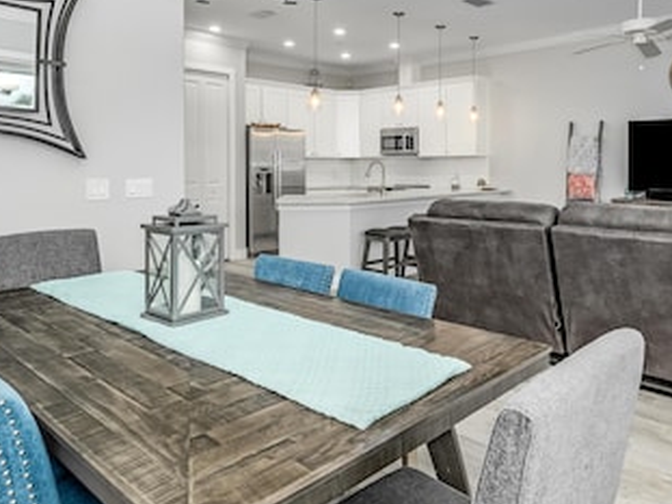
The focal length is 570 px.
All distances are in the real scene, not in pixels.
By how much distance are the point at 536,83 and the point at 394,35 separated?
74.7 inches

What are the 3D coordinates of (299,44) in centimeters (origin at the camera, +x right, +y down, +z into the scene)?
(-43, -270, 716)

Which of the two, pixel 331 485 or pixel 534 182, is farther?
pixel 534 182

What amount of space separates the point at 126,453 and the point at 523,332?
2.60 m

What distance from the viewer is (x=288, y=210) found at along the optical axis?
5.46 metres

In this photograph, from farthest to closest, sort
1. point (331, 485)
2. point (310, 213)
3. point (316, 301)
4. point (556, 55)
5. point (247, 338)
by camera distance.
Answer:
point (556, 55)
point (310, 213)
point (316, 301)
point (247, 338)
point (331, 485)

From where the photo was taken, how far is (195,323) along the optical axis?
1821 mm

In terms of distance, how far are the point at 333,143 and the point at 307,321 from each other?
22.8ft

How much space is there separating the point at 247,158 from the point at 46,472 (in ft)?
20.8

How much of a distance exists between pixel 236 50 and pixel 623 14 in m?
4.53

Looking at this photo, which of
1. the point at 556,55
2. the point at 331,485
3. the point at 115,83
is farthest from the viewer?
the point at 556,55

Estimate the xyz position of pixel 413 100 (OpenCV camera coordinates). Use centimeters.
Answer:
(111, -211, 759)

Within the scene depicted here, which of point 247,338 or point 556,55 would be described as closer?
point 247,338

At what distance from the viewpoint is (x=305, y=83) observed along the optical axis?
8.54 meters

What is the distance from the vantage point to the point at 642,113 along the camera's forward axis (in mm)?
5725

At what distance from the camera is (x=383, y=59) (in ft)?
26.6

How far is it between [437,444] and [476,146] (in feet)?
18.7

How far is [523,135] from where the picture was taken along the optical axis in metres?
6.90

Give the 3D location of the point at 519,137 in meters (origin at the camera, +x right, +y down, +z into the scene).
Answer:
(2.40, -1.49, 6.96)

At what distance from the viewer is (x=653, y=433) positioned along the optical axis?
100 inches

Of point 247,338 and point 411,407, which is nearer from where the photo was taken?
point 411,407

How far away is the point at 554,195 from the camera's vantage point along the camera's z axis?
665cm

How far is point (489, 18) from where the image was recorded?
571 cm
